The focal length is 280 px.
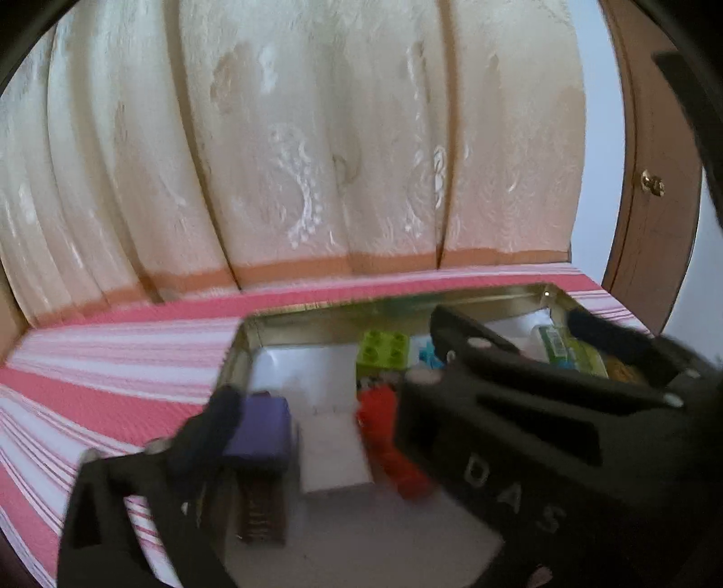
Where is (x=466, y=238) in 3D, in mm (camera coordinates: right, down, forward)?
(146, -92, 330)

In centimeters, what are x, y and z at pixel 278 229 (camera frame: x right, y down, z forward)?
(-8.9, -9.4, 30.8)

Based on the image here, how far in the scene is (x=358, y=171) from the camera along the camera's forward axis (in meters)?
0.289

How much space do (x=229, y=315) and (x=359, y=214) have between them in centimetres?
19.5

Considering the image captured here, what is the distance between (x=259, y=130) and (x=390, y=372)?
26.5cm

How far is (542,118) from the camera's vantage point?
0.743ft

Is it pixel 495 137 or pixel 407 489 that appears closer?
pixel 407 489

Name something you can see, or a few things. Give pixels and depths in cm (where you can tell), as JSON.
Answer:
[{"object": "metal tin tray", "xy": [398, 305], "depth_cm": 22.3}, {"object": "brown wooden door", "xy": [655, 190]}, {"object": "green toy brick", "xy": [384, 351], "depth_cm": 17.2}, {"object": "cream patterned curtain", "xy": [294, 158], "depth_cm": 25.8}, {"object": "cloth", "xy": [100, 371]}, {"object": "purple block", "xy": [260, 425], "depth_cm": 12.7}]

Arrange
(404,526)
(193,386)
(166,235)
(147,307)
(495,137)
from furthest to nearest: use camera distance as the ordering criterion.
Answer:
1. (147,307)
2. (166,235)
3. (495,137)
4. (193,386)
5. (404,526)

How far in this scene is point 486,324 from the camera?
0.771ft

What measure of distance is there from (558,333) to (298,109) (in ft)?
0.991

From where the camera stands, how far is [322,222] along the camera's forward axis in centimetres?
30.9

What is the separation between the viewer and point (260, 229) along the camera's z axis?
306 mm

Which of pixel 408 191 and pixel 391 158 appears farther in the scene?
pixel 408 191

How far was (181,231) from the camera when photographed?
28.4cm

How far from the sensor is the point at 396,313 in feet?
0.737

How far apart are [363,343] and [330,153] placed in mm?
209

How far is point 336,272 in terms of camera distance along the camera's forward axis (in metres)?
0.351
